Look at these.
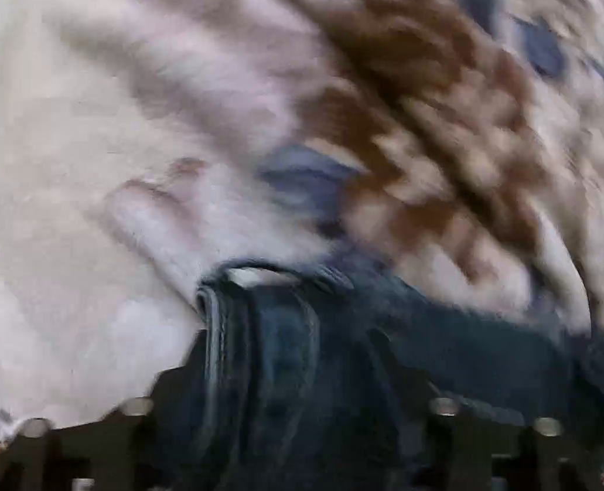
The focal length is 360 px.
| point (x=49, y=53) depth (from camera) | 11 cm |
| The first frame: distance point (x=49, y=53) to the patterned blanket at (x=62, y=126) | 4 cm |
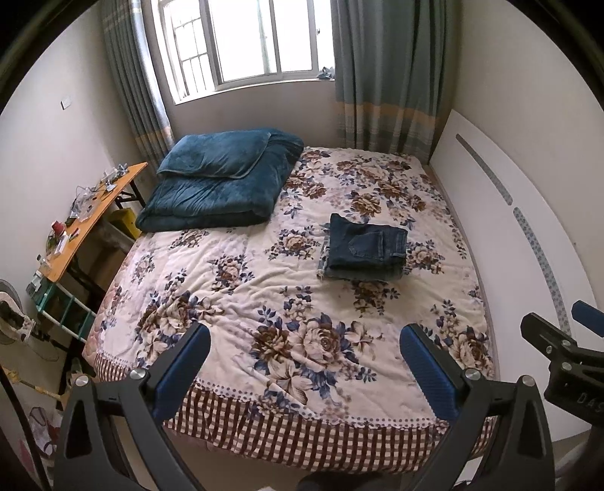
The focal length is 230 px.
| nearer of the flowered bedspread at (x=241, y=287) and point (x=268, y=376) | point (x=268, y=376) |
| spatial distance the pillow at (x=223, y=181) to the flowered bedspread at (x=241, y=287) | 60 cm |
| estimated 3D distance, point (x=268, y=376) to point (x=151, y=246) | 94 cm |
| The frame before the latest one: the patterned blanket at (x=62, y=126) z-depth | 12 cm |
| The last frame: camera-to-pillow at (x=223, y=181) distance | 111 cm |
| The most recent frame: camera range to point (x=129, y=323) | 76 cm |
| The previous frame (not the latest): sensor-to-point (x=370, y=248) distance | 16 cm |
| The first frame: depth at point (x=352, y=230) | 16 cm |
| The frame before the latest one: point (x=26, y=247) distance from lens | 12 cm |
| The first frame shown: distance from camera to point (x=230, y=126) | 14 cm |
